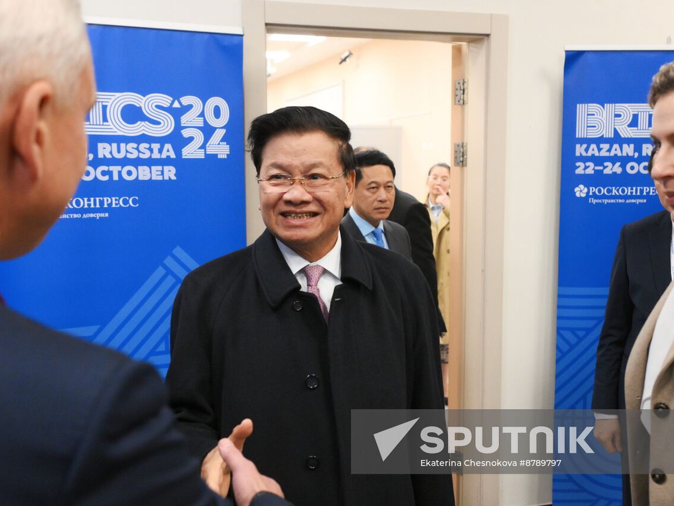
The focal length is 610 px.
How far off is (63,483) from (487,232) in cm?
279

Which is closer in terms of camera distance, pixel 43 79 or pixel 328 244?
pixel 43 79

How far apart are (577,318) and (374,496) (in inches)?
74.4

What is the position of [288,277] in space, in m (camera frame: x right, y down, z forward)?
(-0.13, 0.06, 1.56)

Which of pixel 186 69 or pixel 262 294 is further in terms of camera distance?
pixel 186 69

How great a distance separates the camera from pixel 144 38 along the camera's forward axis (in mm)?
2372

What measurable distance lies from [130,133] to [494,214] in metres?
1.76

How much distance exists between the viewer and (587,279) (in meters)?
3.01

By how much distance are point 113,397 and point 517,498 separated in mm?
3212

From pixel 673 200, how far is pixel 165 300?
6.09ft

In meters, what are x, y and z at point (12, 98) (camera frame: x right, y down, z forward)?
(-0.28, -0.13, 0.52)

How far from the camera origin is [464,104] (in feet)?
10.4

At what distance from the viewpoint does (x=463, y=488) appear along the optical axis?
3.33 m

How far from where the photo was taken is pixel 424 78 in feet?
23.0

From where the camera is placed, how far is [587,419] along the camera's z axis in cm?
308

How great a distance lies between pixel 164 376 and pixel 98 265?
529 mm

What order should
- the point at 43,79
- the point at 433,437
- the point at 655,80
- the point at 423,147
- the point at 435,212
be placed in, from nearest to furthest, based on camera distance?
1. the point at 43,79
2. the point at 655,80
3. the point at 433,437
4. the point at 435,212
5. the point at 423,147

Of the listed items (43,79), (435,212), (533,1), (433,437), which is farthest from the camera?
(435,212)

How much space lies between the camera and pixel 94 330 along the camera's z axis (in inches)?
93.7

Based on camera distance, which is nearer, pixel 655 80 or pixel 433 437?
pixel 655 80

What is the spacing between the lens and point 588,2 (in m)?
3.05

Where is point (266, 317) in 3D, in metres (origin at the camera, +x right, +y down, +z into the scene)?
(-0.18, 0.16, 1.54)

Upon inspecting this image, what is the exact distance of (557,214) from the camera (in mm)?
3139
